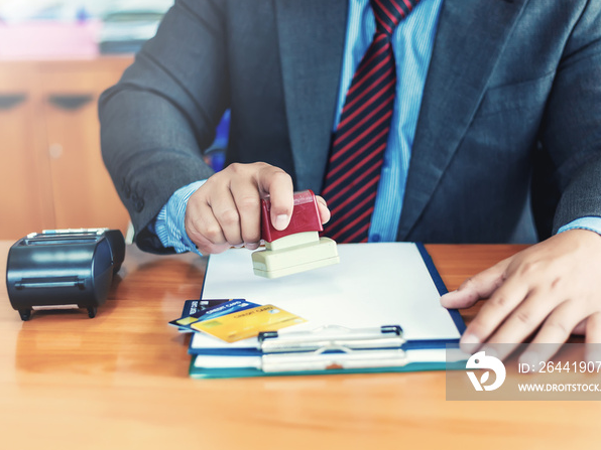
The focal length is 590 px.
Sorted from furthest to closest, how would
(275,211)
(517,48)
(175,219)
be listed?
(517,48)
(175,219)
(275,211)

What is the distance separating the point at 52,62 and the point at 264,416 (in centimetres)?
209

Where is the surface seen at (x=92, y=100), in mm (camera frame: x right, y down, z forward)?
(-786, -472, 2216)

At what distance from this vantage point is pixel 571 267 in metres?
0.56

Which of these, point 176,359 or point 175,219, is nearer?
point 176,359

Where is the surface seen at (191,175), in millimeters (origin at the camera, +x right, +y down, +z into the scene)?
(-148, -67, 795)

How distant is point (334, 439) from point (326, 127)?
27.0 inches

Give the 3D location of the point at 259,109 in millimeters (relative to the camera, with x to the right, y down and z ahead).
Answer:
(-75, -214, 1090)

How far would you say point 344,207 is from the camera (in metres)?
1.02

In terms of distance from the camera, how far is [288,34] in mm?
1008

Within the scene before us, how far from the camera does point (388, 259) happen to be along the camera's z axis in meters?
0.72

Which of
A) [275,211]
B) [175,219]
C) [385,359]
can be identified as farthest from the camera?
[175,219]

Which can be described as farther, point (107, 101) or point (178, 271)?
point (107, 101)

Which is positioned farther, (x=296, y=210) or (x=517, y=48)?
(x=517, y=48)

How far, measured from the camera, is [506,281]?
551 mm

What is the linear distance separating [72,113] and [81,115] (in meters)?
0.03

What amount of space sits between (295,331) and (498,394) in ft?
0.55

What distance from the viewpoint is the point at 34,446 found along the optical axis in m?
0.39

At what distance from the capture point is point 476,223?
106 centimetres

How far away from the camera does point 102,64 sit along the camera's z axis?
86.0 inches

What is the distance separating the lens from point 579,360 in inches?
19.8

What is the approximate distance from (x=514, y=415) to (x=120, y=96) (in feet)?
2.75

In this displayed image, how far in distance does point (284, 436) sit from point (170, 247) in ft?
1.47
